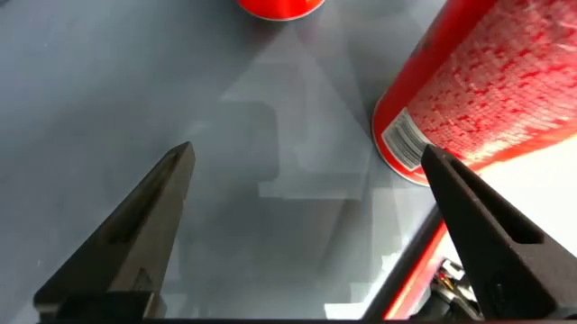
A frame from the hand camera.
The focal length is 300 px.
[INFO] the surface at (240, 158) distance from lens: 160 millimetres
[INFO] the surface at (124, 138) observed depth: 164 millimetres
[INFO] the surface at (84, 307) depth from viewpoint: 61 millimetres
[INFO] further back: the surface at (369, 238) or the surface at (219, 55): the surface at (219, 55)
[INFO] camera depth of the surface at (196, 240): 150 millimetres
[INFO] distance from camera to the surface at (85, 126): 166 millimetres
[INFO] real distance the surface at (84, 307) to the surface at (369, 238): 121 millimetres
